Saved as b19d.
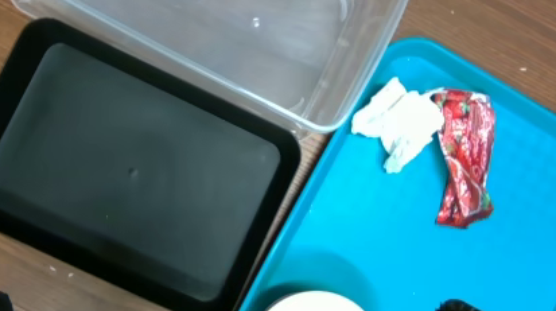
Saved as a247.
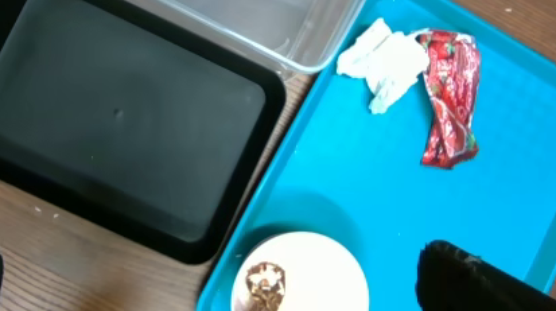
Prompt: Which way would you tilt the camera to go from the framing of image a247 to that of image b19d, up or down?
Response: Up

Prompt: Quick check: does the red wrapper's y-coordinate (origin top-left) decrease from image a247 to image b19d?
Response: No

